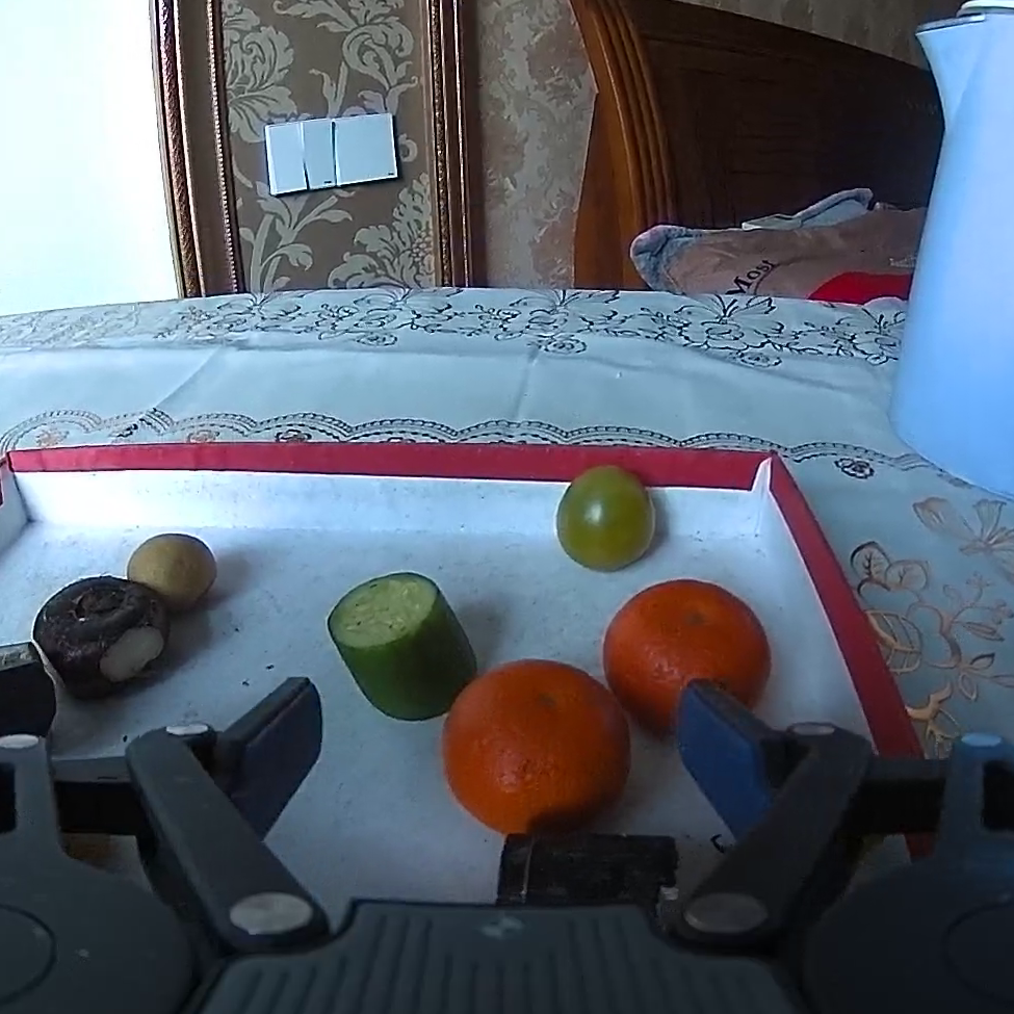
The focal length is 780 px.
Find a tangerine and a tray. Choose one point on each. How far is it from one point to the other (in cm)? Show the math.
Tangerine: pixel (536, 743), depth ≈ 15.6 cm
Tray: pixel (300, 522), depth ≈ 29.0 cm
Difference in the image plane ≈ 9.4 cm
Depth difference = 29.0 - 15.6 = 13.4 cm
Distance = √(difference in the image plane² + depth difference²) = √(9.4² + 13.4²) = 16.4 cm
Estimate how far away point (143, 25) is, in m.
0.710
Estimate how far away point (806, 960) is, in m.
0.049
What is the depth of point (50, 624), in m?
0.208
